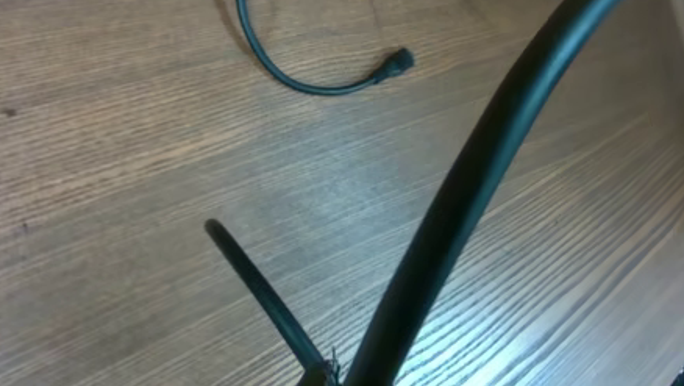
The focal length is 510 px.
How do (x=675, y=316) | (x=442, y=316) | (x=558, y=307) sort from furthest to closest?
(x=675, y=316) → (x=558, y=307) → (x=442, y=316)

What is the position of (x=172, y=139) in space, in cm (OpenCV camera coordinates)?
(-9.4, -2.9, 28.5)

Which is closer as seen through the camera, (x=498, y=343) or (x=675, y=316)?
(x=498, y=343)

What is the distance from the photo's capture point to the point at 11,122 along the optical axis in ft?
0.806

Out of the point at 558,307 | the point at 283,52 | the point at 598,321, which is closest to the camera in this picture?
the point at 283,52

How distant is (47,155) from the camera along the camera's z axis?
252 mm

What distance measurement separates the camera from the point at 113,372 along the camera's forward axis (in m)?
0.256

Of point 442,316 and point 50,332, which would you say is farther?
point 442,316

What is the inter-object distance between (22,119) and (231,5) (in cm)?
13.5

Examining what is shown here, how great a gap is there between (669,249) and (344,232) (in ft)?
1.438

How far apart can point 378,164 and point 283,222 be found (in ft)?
0.281

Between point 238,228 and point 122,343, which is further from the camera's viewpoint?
point 238,228

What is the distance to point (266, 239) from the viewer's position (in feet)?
1.013

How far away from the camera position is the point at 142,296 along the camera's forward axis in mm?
268

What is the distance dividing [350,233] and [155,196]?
0.419 ft

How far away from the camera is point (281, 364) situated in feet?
0.999

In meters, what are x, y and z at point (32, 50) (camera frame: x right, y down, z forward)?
(-0.154, -0.070, 0.254)

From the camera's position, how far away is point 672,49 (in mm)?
618

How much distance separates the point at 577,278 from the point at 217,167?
1.159ft

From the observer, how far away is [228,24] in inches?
12.26

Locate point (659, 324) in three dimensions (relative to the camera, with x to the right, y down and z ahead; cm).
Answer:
(34.9, 14.4, 54.1)

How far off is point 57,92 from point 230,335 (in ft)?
0.517

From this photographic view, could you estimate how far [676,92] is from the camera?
0.612m
